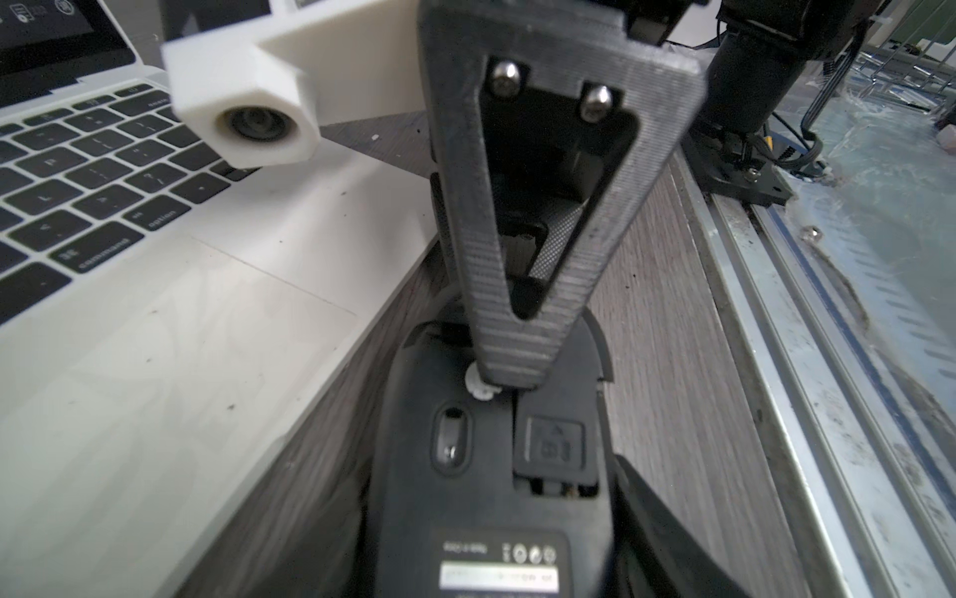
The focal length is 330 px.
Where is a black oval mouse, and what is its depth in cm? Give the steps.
Pixel: (486, 467)
Endpoints: (375, 454), (611, 454)
Apparent size = 611 - 375 = 236 px
Physical size ≈ 5.6 cm
Distance from the camera = focal length · physical size / apparent size = 330 · 5.6 / 236 = 7.8 cm
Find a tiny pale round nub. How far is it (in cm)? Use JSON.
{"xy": [478, 384], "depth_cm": 8.3}
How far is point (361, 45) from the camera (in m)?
0.095
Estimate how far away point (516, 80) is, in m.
0.070
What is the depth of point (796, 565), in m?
0.108
